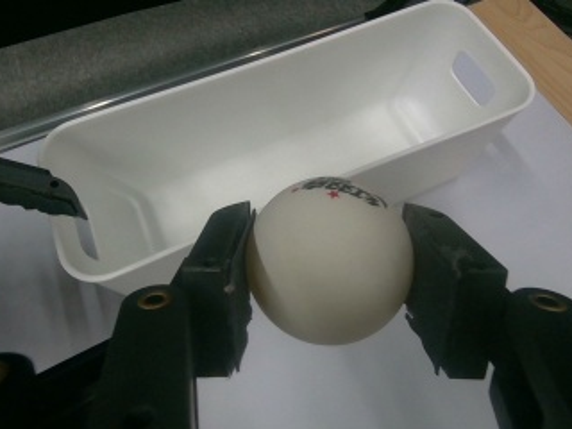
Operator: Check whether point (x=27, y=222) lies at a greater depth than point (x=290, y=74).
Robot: yes
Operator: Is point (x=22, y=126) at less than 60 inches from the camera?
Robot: yes
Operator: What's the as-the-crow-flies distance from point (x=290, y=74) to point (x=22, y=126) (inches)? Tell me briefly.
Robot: roughly 48 inches
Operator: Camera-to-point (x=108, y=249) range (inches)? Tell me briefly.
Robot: Estimated at 9 inches.
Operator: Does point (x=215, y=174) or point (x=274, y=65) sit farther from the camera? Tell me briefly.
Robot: That would be point (x=215, y=174).
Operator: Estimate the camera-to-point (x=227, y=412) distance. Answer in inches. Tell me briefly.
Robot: I'd estimate 10 inches.
